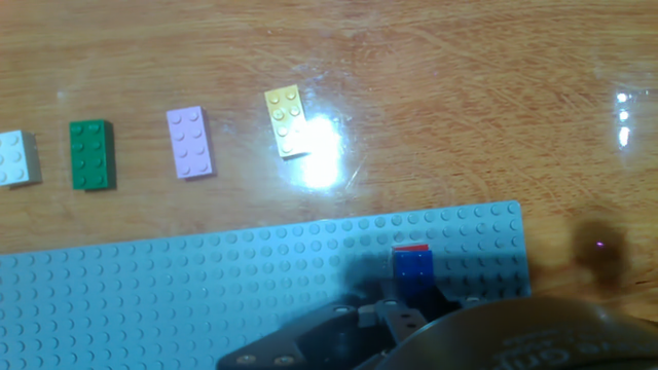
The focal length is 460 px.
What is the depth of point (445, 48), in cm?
23.1
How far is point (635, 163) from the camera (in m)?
0.229
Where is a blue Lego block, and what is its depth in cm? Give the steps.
Location: (414, 263)
Endpoints: (395, 274), (433, 272)
Apparent size = sqrt((433 - 395)**2 + (274 - 272)**2) = 38 px
True size ~ 1.8 cm
Depth = focal length * true size / apparent size = 460 * 1.8 / 38 = 21.8 cm
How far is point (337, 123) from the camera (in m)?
0.228
